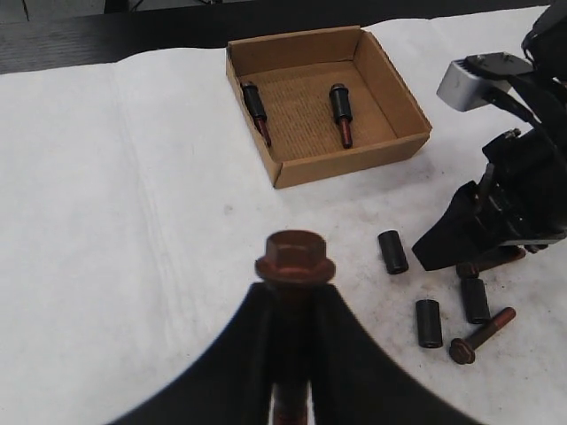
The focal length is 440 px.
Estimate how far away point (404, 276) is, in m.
0.370
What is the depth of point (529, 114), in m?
0.257
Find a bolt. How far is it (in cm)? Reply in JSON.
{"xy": [296, 258], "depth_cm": 10.5}
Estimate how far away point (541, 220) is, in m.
0.258
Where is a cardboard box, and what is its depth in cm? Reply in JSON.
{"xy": [389, 88], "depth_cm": 45.4}
